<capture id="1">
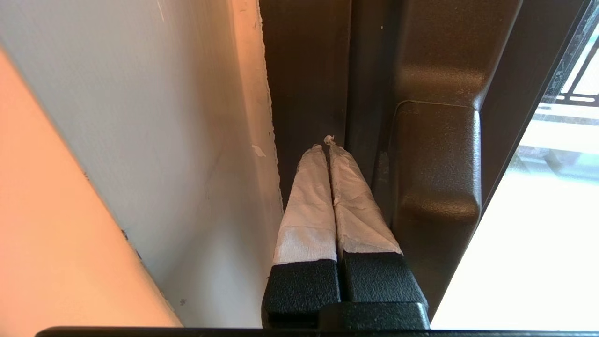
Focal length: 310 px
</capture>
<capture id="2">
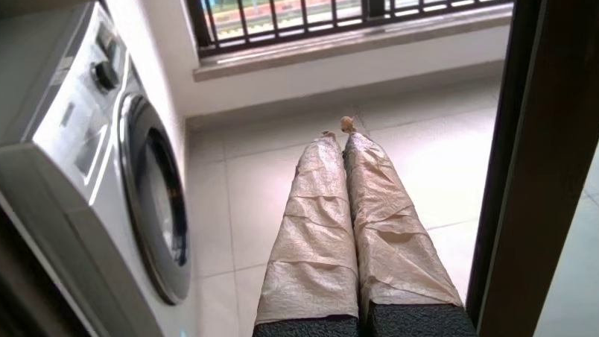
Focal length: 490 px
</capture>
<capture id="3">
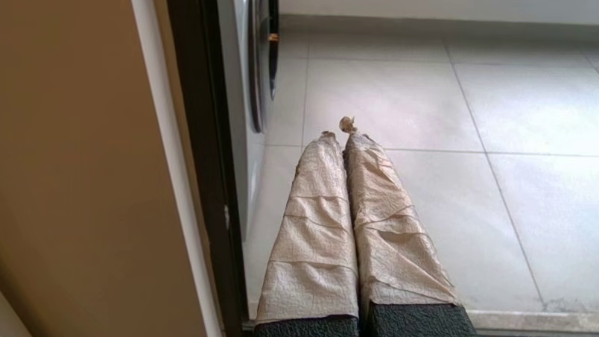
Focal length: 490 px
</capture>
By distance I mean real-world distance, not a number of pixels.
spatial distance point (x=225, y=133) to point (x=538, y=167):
118 centimetres.
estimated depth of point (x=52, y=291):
70 centimetres.
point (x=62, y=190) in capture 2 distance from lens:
72 centimetres.
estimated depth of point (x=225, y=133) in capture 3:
64 centimetres.
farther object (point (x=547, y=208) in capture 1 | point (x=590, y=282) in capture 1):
Point (x=547, y=208) in capture 1.
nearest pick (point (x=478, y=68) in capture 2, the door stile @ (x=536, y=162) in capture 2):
The door stile @ (x=536, y=162) in capture 2.
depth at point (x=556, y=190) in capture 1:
141 centimetres.
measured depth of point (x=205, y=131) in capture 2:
209 centimetres.
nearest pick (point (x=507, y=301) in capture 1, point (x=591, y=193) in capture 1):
Point (x=507, y=301) in capture 1.
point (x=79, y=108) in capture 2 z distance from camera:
85 centimetres.
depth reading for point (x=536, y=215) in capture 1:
133 centimetres.
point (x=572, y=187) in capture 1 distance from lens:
142 centimetres.
